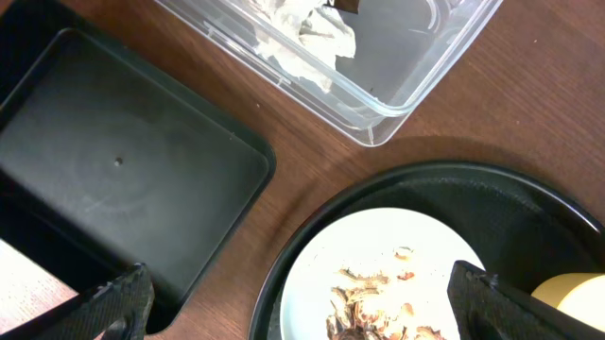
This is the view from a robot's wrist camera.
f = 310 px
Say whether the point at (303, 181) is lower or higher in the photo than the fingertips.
The point at (303, 181) is higher in the photo.

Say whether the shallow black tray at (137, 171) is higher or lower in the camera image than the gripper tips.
The shallow black tray at (137, 171) is higher in the camera image.

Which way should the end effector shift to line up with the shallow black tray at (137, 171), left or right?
left

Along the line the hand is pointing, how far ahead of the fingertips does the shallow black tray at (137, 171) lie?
Roughly 0.19 metres ahead of the tips.

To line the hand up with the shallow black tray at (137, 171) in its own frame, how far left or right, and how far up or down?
Go 0.16 metres to the left and 0.06 metres down.

